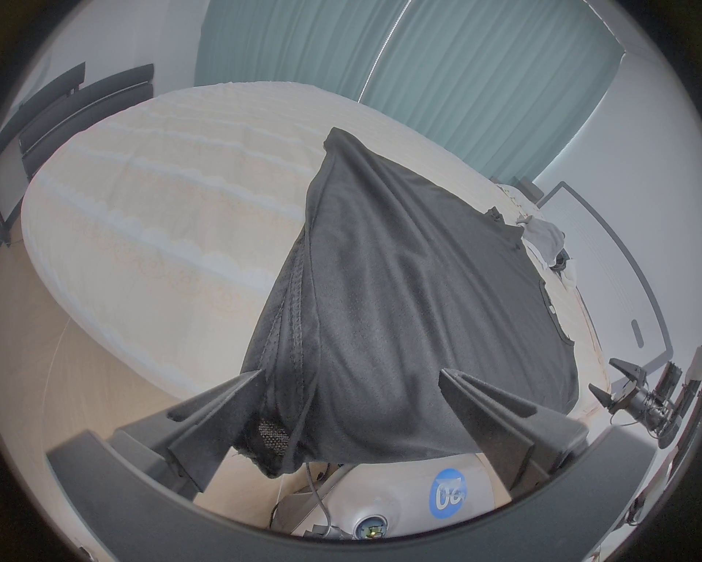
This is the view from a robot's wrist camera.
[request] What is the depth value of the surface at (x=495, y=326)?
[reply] 7.0 inches.
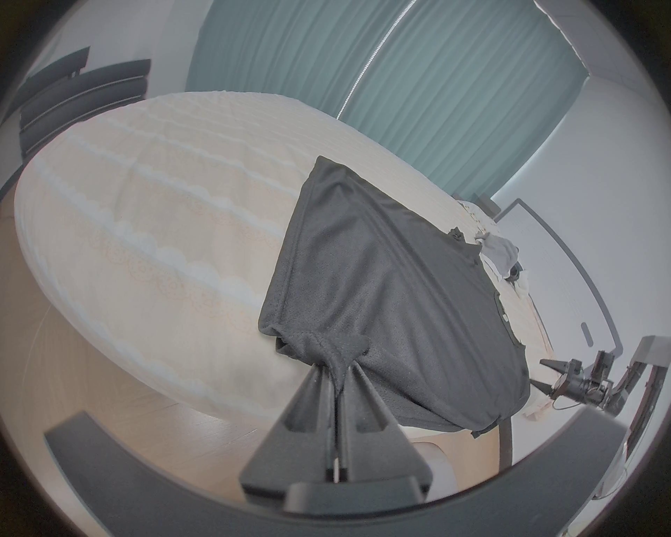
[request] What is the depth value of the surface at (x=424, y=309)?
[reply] 7.8 inches.
